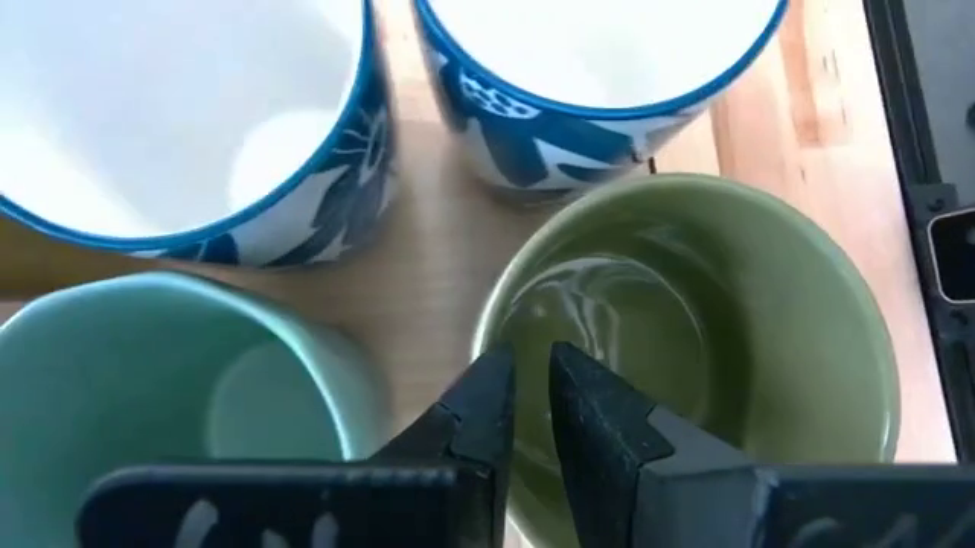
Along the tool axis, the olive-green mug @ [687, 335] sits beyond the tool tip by 72 mm.
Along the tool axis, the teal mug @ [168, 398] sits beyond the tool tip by 34 mm.
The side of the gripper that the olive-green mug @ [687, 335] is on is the right.
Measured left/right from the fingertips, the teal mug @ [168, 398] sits 111 mm left.
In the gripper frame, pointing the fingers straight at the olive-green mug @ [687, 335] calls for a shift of 64 mm right and 29 mm down.
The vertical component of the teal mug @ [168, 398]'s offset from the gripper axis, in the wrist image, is 32 mm down.
